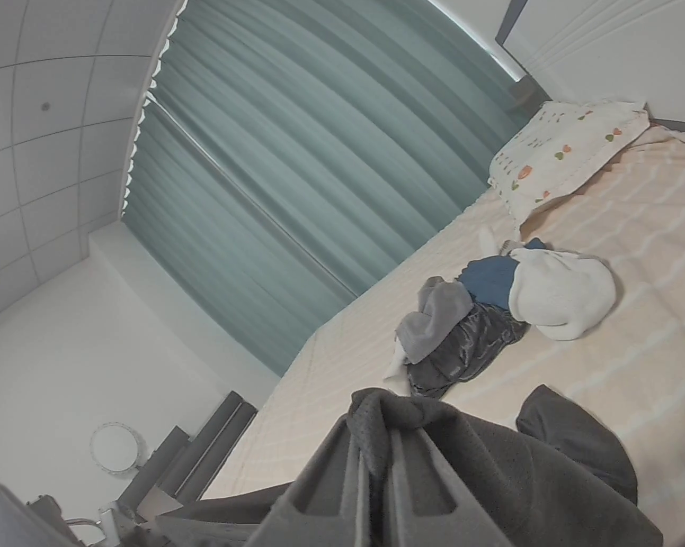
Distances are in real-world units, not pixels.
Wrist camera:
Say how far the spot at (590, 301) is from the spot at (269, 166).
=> Around 6.3 feet, point to point.
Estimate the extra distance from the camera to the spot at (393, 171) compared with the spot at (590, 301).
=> Close to 4.2 feet.
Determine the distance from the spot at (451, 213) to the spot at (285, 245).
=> 4.0 feet or so.
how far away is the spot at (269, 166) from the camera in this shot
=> About 6.0 feet from the camera.
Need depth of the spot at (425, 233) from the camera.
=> Around 5.5 feet.
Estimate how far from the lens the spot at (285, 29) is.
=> I'd say 4.3 feet.
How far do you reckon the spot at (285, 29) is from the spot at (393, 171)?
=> It comes to 3.7 feet.
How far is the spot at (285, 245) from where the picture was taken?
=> Around 6.9 feet.
